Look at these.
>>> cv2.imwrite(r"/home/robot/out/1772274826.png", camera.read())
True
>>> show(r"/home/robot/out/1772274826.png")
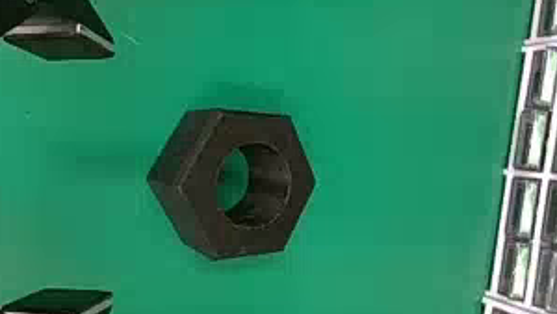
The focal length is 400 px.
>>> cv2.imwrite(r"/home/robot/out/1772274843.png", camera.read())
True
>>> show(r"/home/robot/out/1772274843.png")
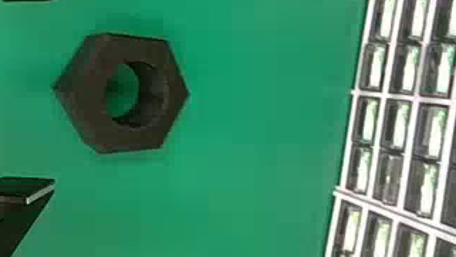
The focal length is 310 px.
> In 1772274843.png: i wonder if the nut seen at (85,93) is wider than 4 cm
yes
